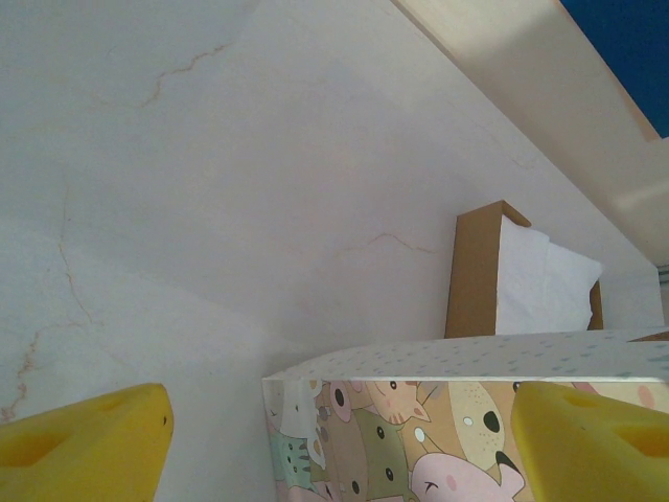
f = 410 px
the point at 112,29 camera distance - 27.9 cm
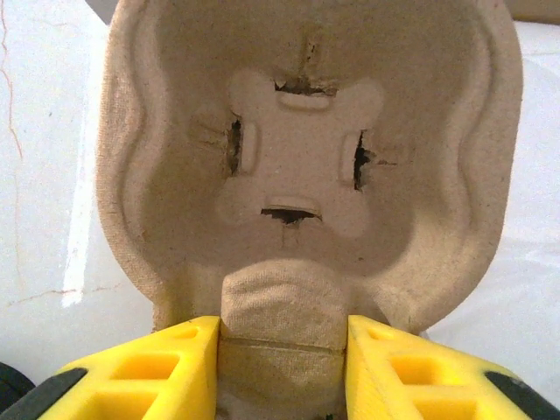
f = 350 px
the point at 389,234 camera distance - 10.7 cm
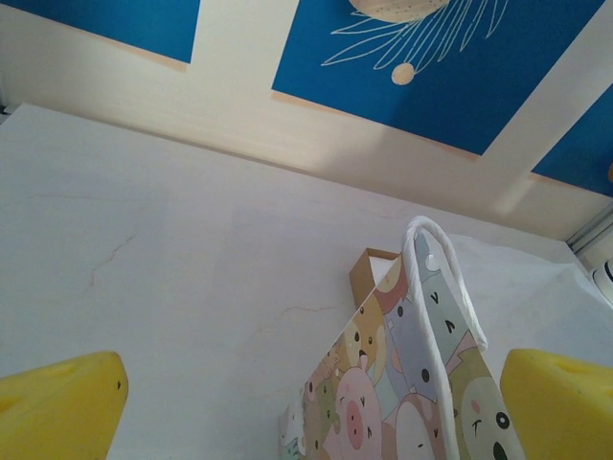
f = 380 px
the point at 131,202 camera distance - 49.3 cm
